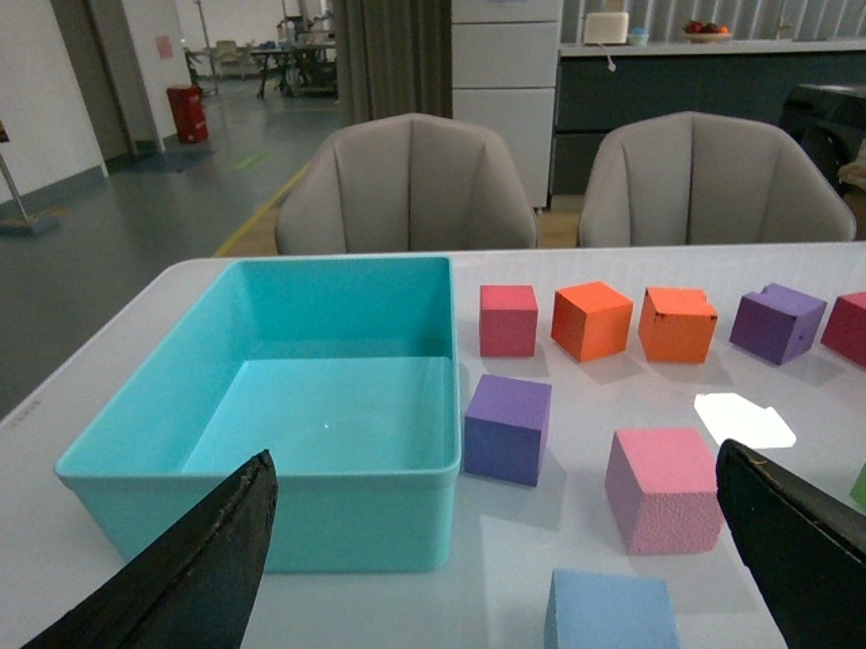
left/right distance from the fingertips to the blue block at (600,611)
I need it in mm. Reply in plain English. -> About 75 mm right.
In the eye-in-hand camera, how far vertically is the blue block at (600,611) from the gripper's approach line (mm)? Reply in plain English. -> 186 mm down relative to the gripper axis.
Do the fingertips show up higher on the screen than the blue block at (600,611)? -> Yes.
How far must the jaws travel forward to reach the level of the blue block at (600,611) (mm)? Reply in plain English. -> About 85 mm, forward only.
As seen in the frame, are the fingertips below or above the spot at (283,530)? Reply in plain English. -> The fingertips appear above the spot at (283,530) in the frame.
